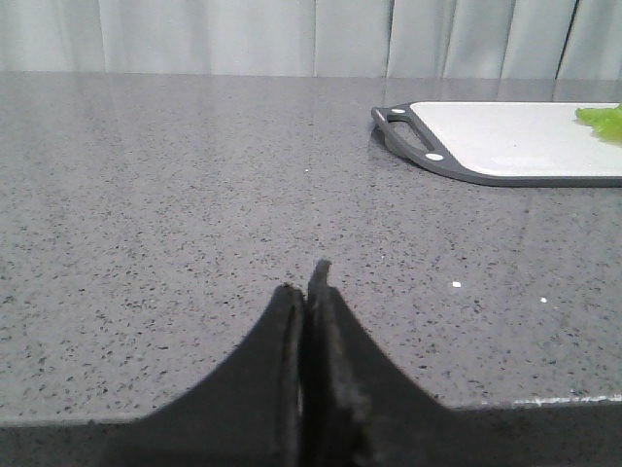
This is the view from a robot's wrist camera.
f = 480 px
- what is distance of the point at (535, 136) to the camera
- Roughly 18.7 inches
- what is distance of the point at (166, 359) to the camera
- Roughly 8.0 inches
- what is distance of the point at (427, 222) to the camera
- Roughly 12.6 inches
